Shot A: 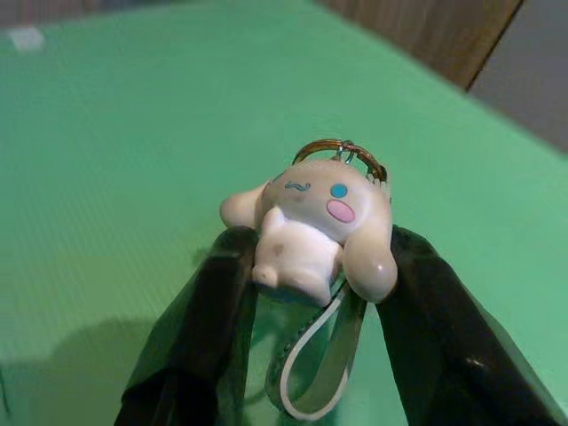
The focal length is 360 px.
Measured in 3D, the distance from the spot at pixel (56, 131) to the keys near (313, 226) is 0.17 metres.
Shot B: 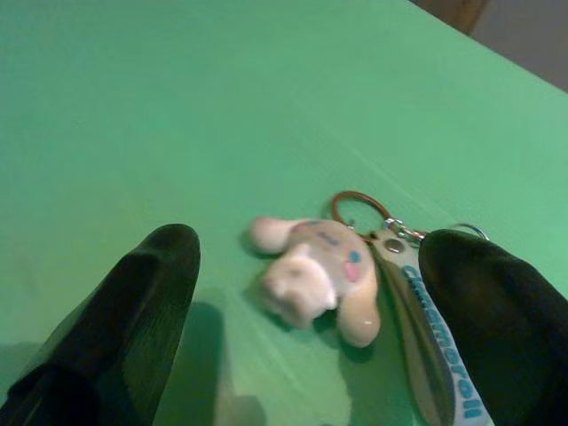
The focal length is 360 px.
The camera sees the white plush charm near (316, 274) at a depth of 0.12 metres.
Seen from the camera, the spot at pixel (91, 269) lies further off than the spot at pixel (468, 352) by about 0.05 metres.
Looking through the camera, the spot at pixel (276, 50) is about 0.22 metres away.
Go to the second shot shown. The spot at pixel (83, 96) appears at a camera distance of 0.19 metres.
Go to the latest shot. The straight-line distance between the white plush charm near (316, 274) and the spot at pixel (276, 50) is 0.16 metres.
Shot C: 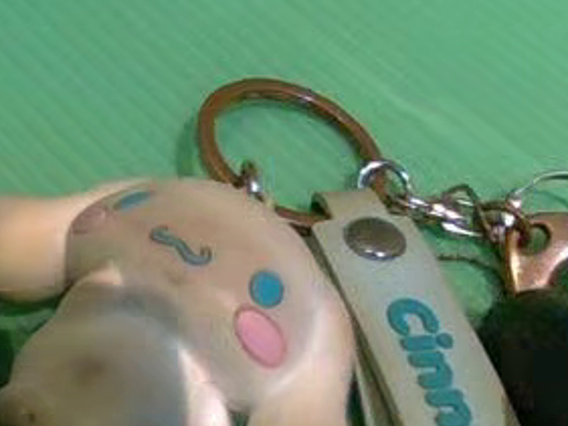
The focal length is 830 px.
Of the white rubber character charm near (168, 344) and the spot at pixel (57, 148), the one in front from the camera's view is the white rubber character charm near (168, 344).
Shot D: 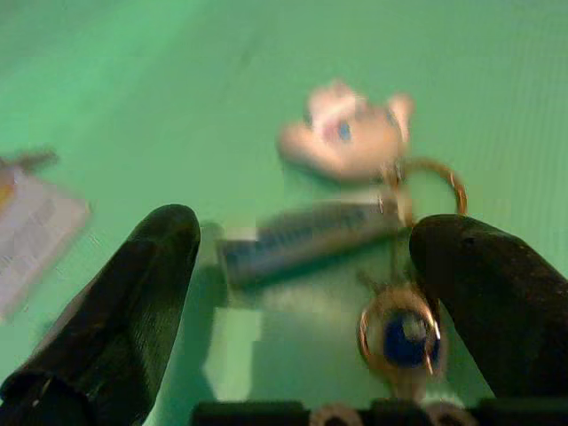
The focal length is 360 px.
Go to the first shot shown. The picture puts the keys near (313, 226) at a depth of 0.09 metres.
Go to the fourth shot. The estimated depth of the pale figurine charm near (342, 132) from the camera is 0.10 metres.
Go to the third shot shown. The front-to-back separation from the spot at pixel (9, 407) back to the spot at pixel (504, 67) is 0.06 metres.
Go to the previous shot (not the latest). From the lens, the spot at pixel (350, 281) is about 0.10 metres away.
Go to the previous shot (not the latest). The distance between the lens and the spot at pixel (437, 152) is 0.12 metres.
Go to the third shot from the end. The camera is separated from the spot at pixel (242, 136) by 0.18 metres.
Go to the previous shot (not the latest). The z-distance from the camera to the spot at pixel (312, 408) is 0.09 metres.
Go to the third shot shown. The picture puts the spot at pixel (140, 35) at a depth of 0.13 metres.
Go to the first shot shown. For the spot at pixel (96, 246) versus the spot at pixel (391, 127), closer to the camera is the spot at pixel (96, 246).
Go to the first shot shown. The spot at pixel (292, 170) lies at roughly 0.10 metres from the camera.
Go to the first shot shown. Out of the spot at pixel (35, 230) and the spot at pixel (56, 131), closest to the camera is the spot at pixel (35, 230).
